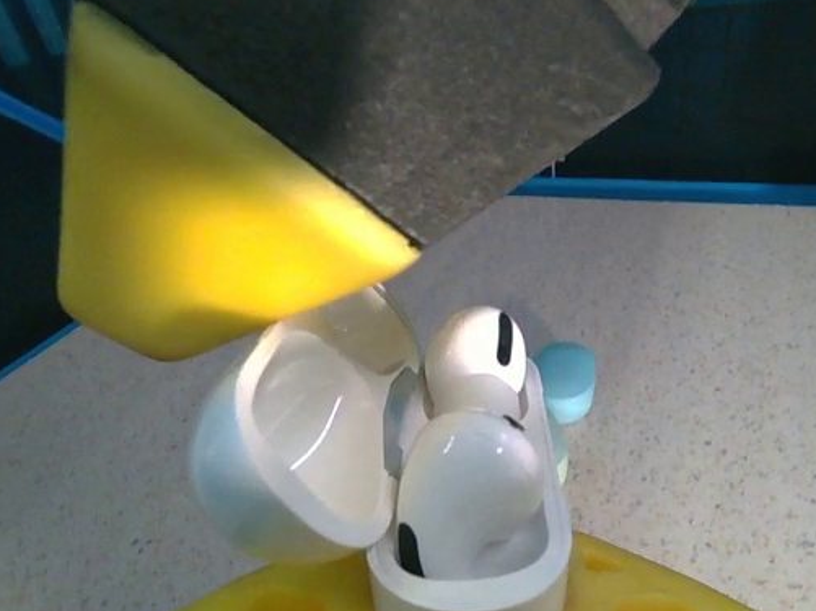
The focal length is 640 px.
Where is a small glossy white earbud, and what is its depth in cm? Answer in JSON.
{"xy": [473, 478], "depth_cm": 6.2}
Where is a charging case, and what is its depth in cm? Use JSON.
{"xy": [307, 427], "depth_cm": 6.6}
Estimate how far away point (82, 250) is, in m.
0.063
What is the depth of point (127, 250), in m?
0.062
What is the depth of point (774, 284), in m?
0.493
